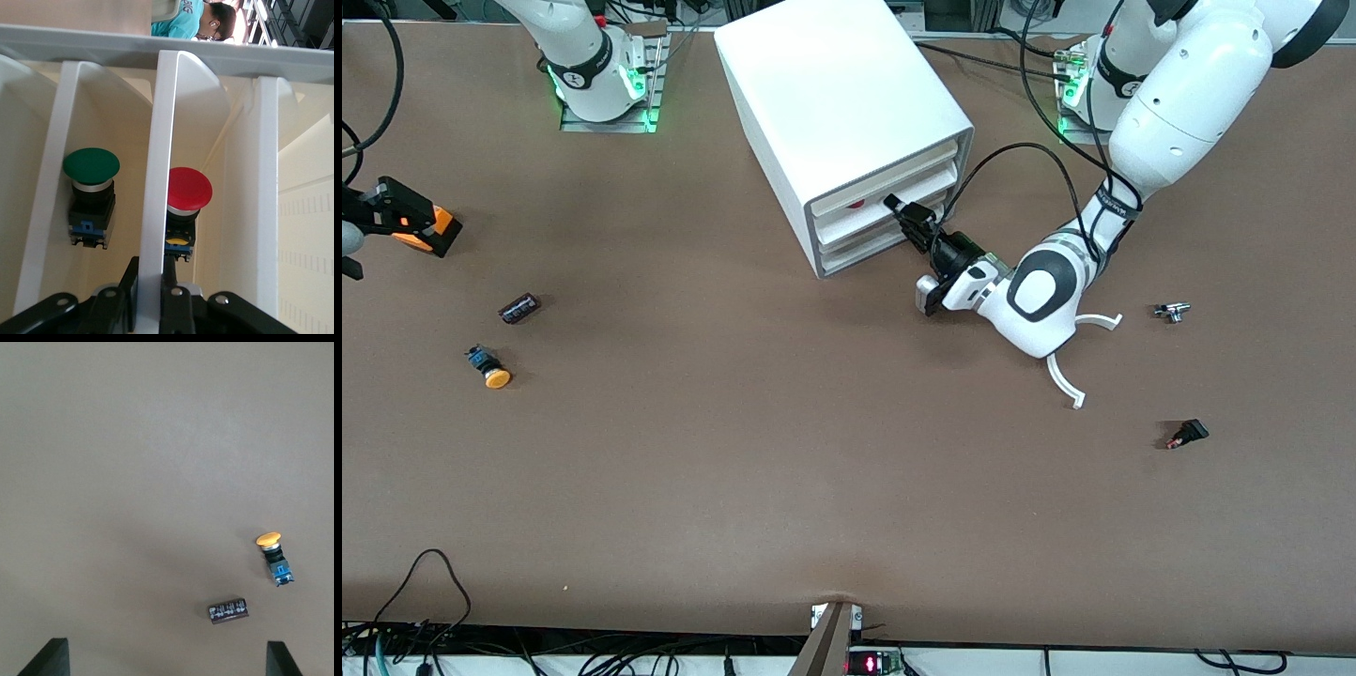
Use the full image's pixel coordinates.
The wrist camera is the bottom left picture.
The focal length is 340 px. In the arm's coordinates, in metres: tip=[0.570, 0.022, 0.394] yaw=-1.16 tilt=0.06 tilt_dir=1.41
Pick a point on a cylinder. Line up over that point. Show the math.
Cylinder: at (229, 610)
Where the gripper would land: (195, 541)
Error right in the picture ≈ 0.054 m
Error up in the picture ≈ -0.109 m
Picture right, in the arm's axes = (cos(yaw), sin(yaw)) = (cos(-1.16), sin(-1.16)) = (0.399, -0.917)
Picture up, in the arm's axes = (-sin(yaw), cos(yaw)) = (0.917, 0.399)
Move = error right × picture right + error up × picture up = 0.054 × (0.399, -0.917) + (-0.109) × (0.917, 0.399) = (-0.078, -0.093) m
Goal = tip + move = (0.570, 0.022) + (-0.078, -0.093) = (0.492, -0.071) m
Length of the move = √((-0.078)² + (-0.093)²) = 0.121 m
Lined up already (within 0.02 m)? 0.121 ≥ 0.02, so no
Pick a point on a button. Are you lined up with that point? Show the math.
Button: at (271, 549)
Where the gripper would land: (195, 541)
Error right in the picture ≈ 0.118 m
Error up in the picture ≈ -0.009 m
Picture right, in the arm's axes = (cos(yaw), sin(yaw)) = (cos(-1.16), sin(-1.16)) = (0.399, -0.917)
Picture up, in the arm's axes = (-sin(yaw), cos(yaw)) = (0.917, 0.399)
Move = error right × picture right + error up × picture up = 0.118 × (0.399, -0.917) + (-0.009) × (0.917, 0.399) = (0.039, -0.112) m
Goal = tip + move = (0.570, 0.022) + (0.039, -0.112) = (0.609, -0.090) m
Length of the move = √(0.039² + (-0.112)²) = 0.119 m
Lined up (within 0.02 m)? 0.119 ≥ 0.02, so no
